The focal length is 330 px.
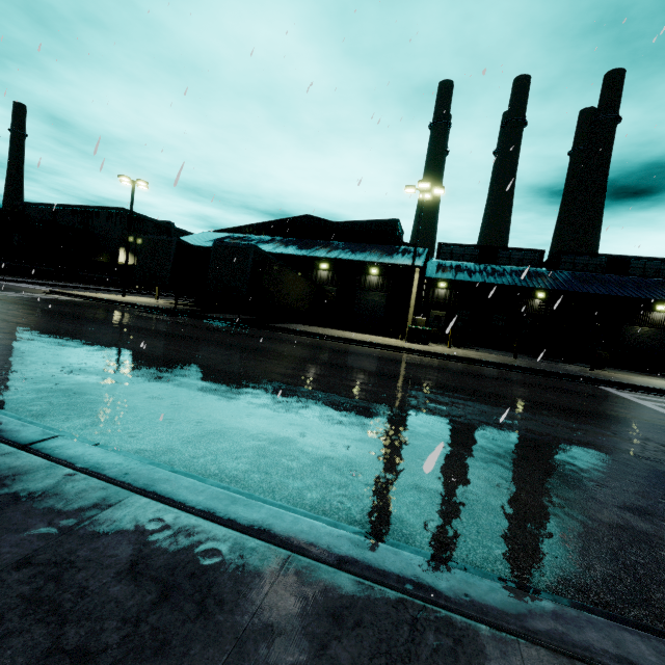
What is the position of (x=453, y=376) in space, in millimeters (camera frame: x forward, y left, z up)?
(11555, -4207, -1535)

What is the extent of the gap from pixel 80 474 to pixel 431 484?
330 cm

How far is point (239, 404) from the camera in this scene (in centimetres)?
550

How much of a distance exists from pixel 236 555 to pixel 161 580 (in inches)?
15.7

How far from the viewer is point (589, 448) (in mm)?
5727

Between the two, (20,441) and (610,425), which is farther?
(610,425)

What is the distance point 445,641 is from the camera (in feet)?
5.29

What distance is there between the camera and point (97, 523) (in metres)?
2.07

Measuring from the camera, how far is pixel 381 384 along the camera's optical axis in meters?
8.58

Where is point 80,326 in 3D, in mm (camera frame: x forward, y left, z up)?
(11312, 8573, 194)

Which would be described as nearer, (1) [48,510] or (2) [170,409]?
(1) [48,510]

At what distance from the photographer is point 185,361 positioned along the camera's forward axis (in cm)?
823

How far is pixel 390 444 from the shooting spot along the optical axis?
4695mm

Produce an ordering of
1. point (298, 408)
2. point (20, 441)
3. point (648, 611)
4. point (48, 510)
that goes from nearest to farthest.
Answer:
point (48, 510) → point (648, 611) → point (20, 441) → point (298, 408)

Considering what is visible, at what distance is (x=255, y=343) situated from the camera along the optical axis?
13094 mm

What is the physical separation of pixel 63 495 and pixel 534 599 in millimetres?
3066

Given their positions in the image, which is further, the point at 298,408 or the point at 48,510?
the point at 298,408

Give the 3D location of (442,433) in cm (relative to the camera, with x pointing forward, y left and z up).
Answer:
(543, -179, -166)

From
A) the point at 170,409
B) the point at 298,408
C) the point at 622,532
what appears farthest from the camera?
the point at 298,408

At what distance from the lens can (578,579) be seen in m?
2.53

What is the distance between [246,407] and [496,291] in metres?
34.1

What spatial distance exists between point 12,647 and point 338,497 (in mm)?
2314

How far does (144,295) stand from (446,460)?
162 feet
